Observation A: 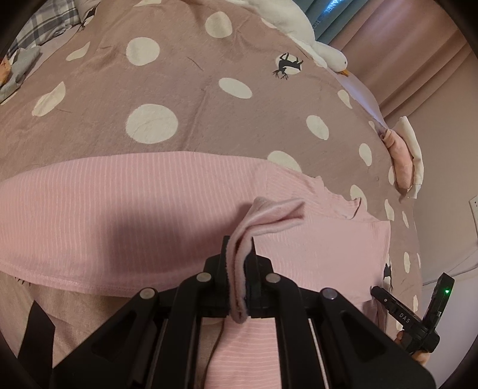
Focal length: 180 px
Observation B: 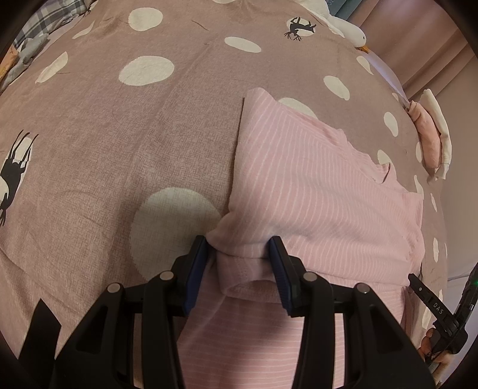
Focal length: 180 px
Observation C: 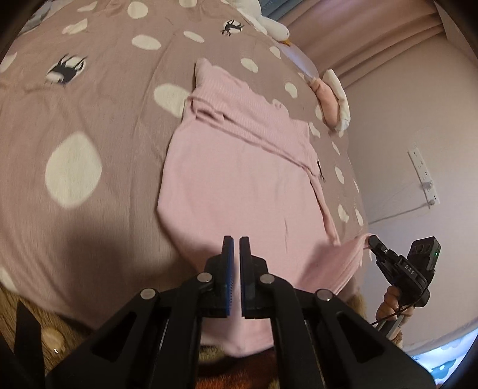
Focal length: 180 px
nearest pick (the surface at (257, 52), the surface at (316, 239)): surface at (316, 239)
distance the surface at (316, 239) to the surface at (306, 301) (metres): 0.30
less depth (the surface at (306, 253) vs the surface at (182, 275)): surface at (182, 275)
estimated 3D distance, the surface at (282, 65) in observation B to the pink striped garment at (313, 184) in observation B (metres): 0.24
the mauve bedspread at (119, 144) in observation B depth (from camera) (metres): 0.12
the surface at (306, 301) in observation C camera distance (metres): 0.06
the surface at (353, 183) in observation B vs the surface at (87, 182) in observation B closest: surface at (87, 182) in observation B
